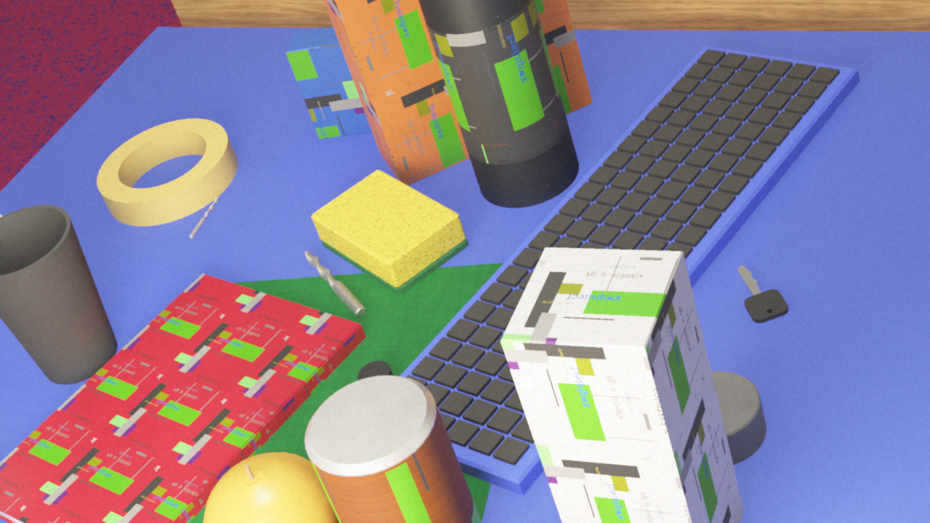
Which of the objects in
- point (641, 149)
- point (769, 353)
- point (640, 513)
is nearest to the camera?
point (640, 513)

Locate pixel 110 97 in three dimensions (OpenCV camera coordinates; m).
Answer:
(-0.323, -0.149, 1.451)

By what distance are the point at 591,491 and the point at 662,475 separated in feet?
0.148

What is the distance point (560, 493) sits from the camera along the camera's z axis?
81.5 centimetres

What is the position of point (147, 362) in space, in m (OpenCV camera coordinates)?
(-0.222, 0.071, 1.110)

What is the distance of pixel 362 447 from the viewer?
839mm

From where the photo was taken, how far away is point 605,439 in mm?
774

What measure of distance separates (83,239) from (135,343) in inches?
7.11

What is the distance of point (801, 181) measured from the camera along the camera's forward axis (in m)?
1.091

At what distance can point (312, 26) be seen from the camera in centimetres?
151.4

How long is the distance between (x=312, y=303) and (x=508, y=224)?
15.1cm

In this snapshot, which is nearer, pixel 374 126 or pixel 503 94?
pixel 503 94

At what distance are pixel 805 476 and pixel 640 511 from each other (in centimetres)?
13.4

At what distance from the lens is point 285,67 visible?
140.8 cm

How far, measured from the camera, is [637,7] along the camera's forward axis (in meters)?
1.341

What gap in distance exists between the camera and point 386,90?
1164 mm

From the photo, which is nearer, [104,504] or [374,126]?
[104,504]
